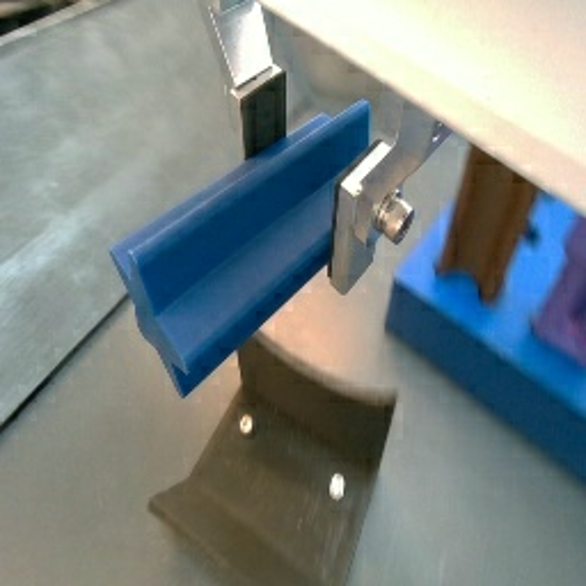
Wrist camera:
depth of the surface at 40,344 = 12 inches
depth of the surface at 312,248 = 5 inches
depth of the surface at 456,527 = 9 inches
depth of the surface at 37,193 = 13 inches
